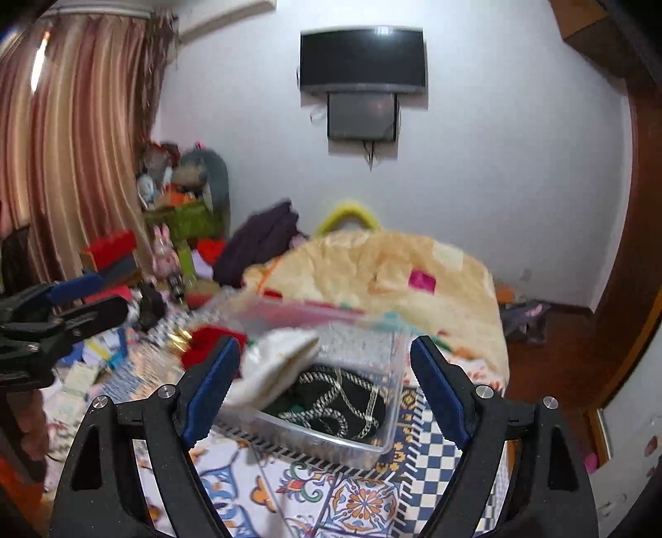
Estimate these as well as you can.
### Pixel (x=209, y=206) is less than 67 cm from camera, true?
no

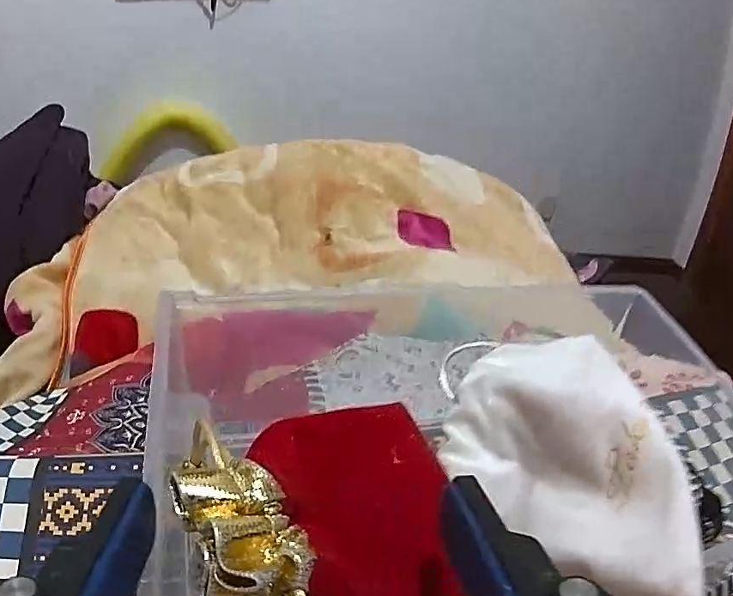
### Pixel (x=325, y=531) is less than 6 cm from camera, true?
no

